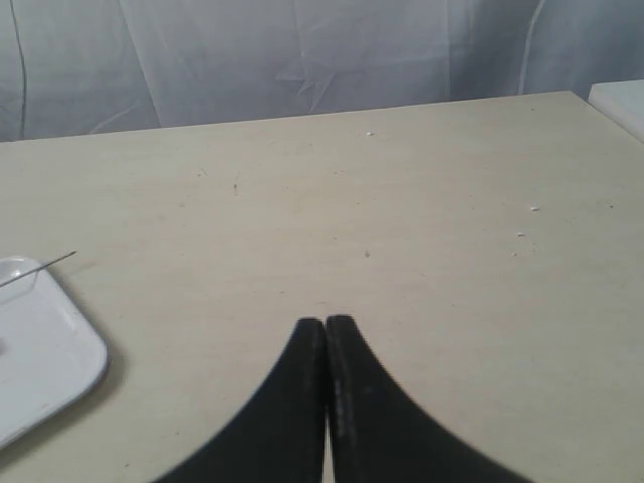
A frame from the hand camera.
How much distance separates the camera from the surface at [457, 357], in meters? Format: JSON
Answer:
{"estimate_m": 0.318}
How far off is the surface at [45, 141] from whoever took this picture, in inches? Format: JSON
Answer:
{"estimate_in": 26.3}
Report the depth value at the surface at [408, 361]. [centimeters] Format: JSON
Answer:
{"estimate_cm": 31.8}
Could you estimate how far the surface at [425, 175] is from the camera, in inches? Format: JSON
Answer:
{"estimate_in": 20.2}
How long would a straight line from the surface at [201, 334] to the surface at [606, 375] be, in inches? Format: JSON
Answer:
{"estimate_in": 10.3}
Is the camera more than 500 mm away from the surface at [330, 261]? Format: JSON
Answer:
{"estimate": false}
